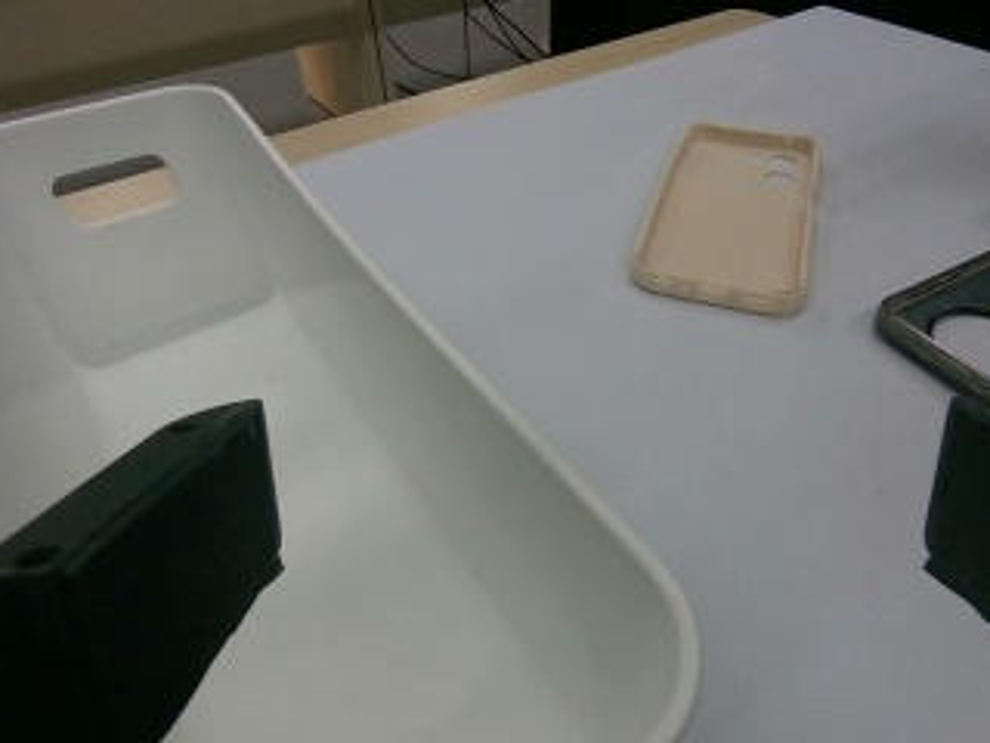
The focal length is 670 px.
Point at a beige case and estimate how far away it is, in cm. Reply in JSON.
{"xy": [722, 255], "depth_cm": 33.7}
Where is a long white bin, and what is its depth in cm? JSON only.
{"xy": [471, 614], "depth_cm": 20.0}
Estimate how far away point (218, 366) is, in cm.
27.6
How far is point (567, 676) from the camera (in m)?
0.176
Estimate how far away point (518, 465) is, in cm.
14.1
